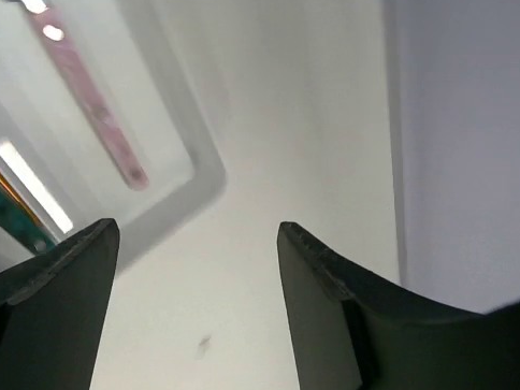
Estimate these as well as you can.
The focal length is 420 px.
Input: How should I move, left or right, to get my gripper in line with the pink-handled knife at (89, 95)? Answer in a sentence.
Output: The answer is left.
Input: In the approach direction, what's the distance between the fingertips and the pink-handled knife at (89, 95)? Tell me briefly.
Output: Roughly 9.4 cm.
